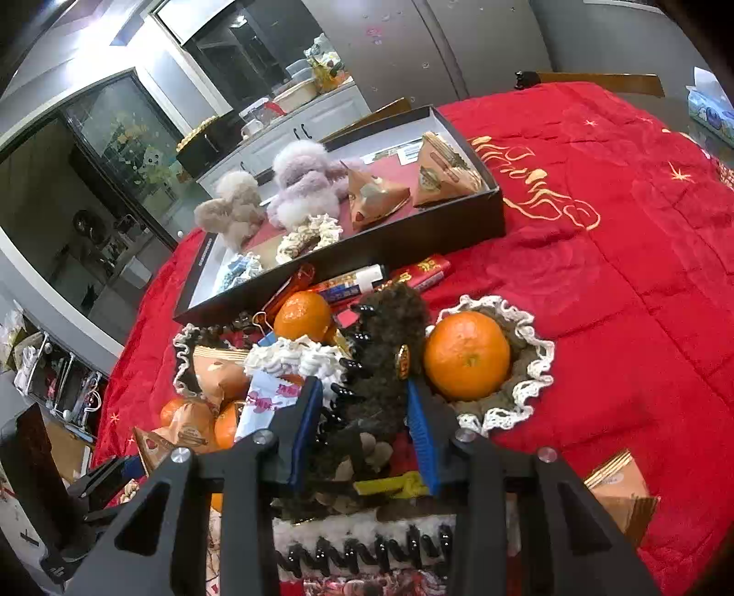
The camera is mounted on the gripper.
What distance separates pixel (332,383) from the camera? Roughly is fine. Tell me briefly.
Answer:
The z-distance from the camera to pixel (332,383) is 12 cm.
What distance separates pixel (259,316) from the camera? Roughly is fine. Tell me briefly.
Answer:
The z-distance from the camera to pixel (259,316) is 21 cm.
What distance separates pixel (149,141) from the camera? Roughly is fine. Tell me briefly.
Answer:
The z-distance from the camera to pixel (149,141) is 131 cm.
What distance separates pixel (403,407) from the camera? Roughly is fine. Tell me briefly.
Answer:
The z-distance from the camera to pixel (403,407) is 10 cm.
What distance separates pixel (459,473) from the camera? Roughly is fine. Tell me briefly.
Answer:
The z-distance from the camera to pixel (459,473) is 6 cm.
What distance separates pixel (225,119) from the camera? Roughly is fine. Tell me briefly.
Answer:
The z-distance from the camera to pixel (225,119) is 142 cm.
